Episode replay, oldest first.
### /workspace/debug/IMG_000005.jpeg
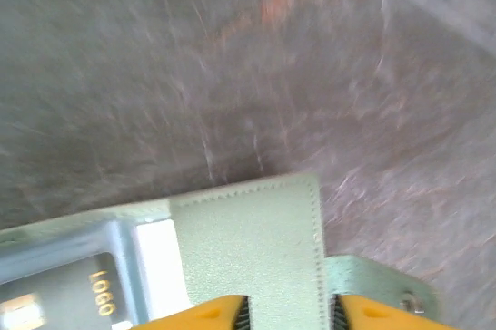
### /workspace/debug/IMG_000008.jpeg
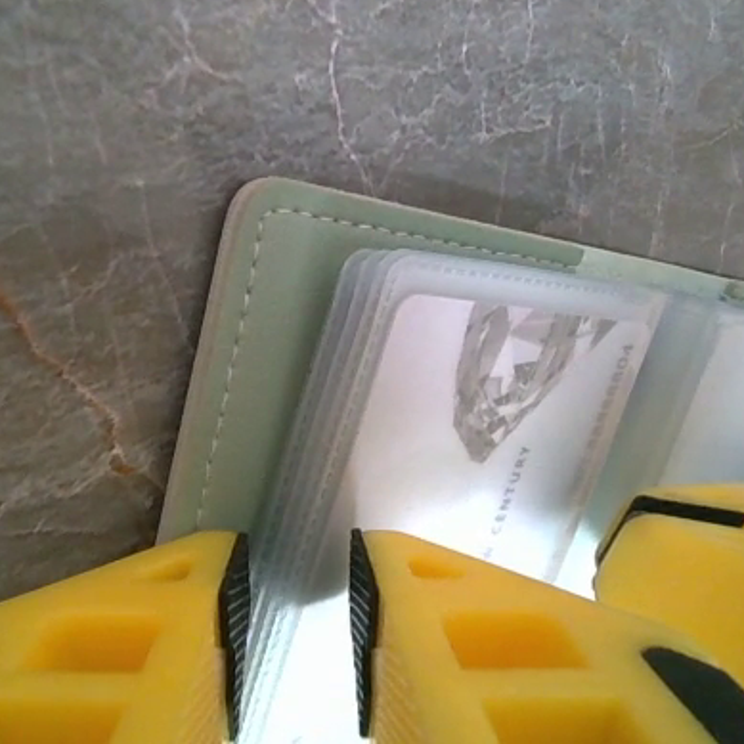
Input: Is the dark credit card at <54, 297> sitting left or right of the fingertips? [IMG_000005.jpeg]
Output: left
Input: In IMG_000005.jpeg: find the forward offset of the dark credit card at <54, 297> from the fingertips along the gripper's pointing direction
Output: approximately 11 mm
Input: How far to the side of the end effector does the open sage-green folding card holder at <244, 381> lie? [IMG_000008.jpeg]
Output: 7 mm to the left
